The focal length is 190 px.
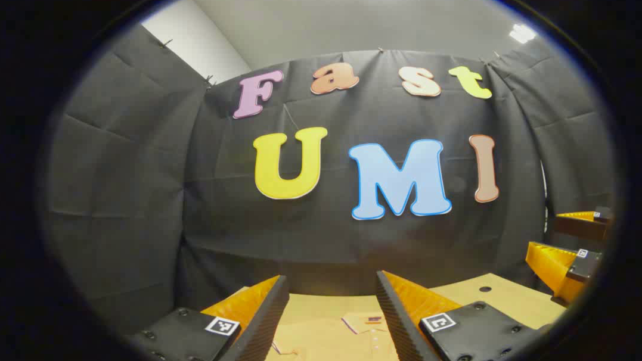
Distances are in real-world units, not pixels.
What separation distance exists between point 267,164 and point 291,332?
0.753 m

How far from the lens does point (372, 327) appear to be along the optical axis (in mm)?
370

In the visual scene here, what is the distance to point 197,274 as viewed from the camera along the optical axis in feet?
2.481

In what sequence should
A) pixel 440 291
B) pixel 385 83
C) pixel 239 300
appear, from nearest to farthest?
pixel 239 300 < pixel 440 291 < pixel 385 83

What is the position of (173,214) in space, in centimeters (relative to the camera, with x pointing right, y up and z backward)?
(-83.3, -19.9, -82.3)

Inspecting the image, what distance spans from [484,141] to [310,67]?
1.101 meters

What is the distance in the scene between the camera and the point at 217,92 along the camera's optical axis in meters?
1.139

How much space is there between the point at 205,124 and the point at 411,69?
132.4 centimetres

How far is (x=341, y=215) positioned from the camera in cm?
70.8

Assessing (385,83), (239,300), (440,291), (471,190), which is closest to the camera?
(239,300)

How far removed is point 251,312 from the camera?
8.1 cm

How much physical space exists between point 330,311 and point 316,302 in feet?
0.284

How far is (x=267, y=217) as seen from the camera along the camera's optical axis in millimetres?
759

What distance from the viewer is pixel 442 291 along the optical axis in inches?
20.06

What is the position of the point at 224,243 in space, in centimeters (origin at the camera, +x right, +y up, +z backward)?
(-45.5, -32.6, -76.3)

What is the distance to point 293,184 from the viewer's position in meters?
0.789

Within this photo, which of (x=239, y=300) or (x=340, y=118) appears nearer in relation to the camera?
(x=239, y=300)

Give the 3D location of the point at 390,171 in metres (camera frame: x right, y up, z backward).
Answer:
(0.267, 0.041, -0.705)

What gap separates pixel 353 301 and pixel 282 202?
52.6cm

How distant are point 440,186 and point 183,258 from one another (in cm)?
134.3

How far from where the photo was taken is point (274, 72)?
3.514 ft

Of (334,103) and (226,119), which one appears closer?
(334,103)

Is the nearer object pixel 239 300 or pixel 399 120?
pixel 239 300
